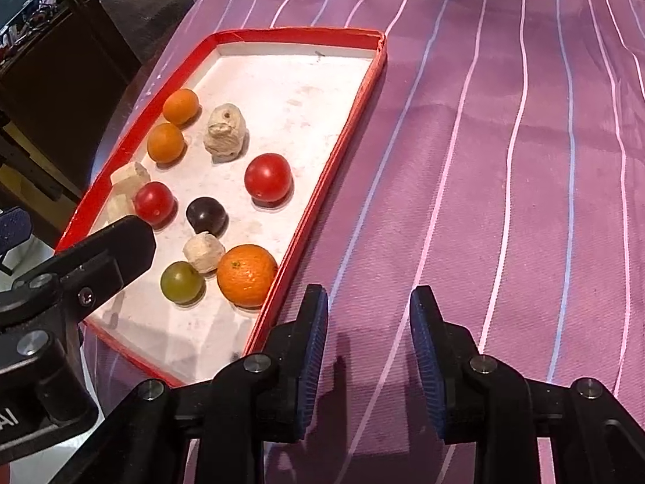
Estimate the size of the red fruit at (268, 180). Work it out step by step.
Actual span ~ 3.2 cm
Endpoints: (268, 153), (268, 202)
Span in pixels = 202 - 153 = 49 px
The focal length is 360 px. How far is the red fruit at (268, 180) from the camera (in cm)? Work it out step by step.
Distance from the camera = focal length * actual span / span in pixels = 360 * 3.2 / 49 = 23.5 cm
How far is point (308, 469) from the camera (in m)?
0.15
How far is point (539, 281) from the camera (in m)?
0.18
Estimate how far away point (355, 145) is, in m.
0.25
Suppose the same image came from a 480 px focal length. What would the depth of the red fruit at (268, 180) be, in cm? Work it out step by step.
Distance from the camera = focal length * actual span / span in pixels = 480 * 3.2 / 49 = 31.3 cm
